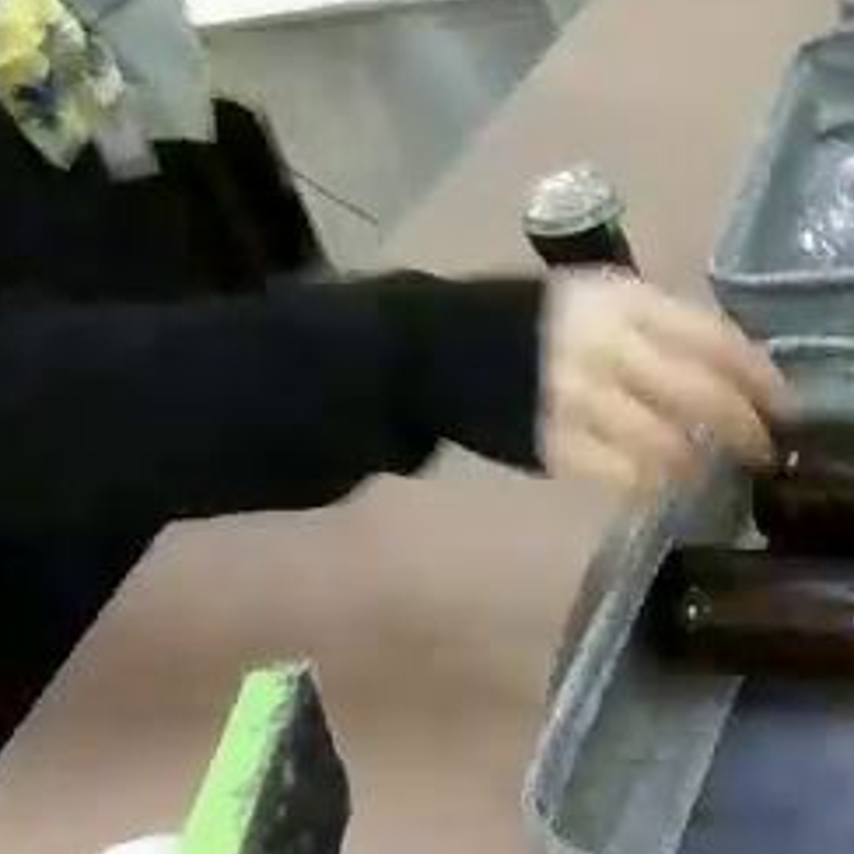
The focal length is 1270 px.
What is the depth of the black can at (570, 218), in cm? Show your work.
Real span ≈ 5.1 cm
Edge pixels: (523, 218), (621, 218)
Span in the image = 621 − 523 = 98 px
Depth = focal length × real span / span in the image = 1270 × 5.1 / 98 = 66.1 cm
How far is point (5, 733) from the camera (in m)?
0.942
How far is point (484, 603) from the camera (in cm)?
61.7
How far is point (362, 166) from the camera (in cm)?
226.6
